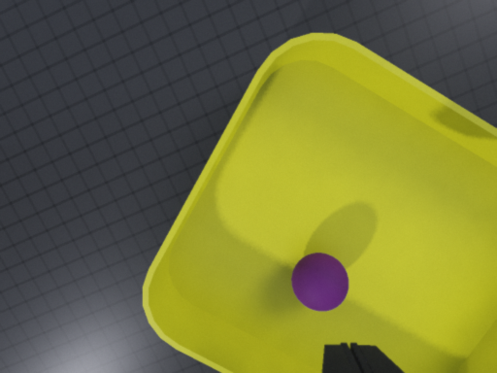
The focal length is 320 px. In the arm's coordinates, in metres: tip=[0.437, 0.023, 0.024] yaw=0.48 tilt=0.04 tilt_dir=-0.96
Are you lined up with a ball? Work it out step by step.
Ball: at (319, 282)
Where the gripper would land: (318, 287)
Error right in the picture ≈ 0.001 m
Error up in the picture ≈ 0.002 m
Picture right, in the arm's axes = (cos(yaw), sin(yaw)) = (cos(0.48), sin(0.48)) = (0.887, 0.462)
Picture up, in the arm's axes = (-sin(yaw), cos(yaw)) = (-0.462, 0.887)
Move = error right · picture right + error up · picture up = 0.001 · (0.887, 0.462) + 0.002 · (-0.462, 0.887) = (0.000, 0.002) m
Goal = tip + move = (0.437, 0.023) + (0.000, 0.002) = (0.437, 0.025) m
Distance to move = √(0.000² + 0.002²) = 0.002 m
Lined up (within 0.02 m)? 0.002 < 0.02, so yes
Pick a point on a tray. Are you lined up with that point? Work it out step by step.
Tray: at (348, 198)
Where the gripper would land: (318, 287)
Error right in the picture ≈ 0.019 m
Error up in the picture ≈ 0.034 m
Picture right, in the arm's axes = (cos(yaw), sin(yaw)) = (cos(0.48), sin(0.48)) = (0.887, 0.462)
Picture up, in the arm's axes = (-sin(yaw), cos(yaw)) = (-0.462, 0.887)
Move = error right · picture right + error up · picture up = 0.019 · (0.887, 0.462) + 0.034 · (-0.462, 0.887) = (0.001, 0.039) m
Goal = tip + move = (0.437, 0.023) + (0.001, 0.039) = (0.438, 0.062) m
Distance to move = √(0.001² + 0.039²) = 0.039 m
Lined up (within 0.02 m)? 0.039 ≥ 0.02, so no
